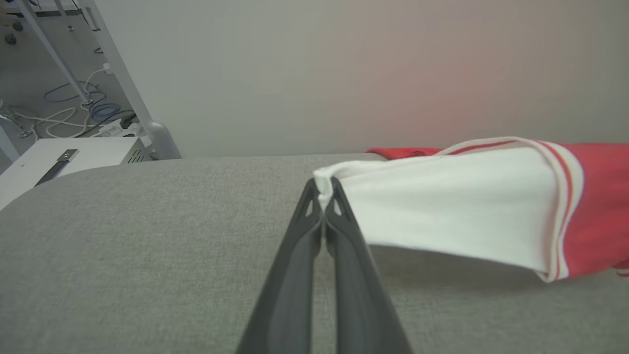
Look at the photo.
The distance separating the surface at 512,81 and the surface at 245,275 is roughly 516mm.
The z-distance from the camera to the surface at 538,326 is 143mm.
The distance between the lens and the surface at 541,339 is 138mm.
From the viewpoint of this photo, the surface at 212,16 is 348mm away.
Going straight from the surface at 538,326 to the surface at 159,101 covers 582mm.
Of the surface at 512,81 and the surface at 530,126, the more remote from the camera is the surface at 530,126.
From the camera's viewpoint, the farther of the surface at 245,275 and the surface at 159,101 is the surface at 159,101.
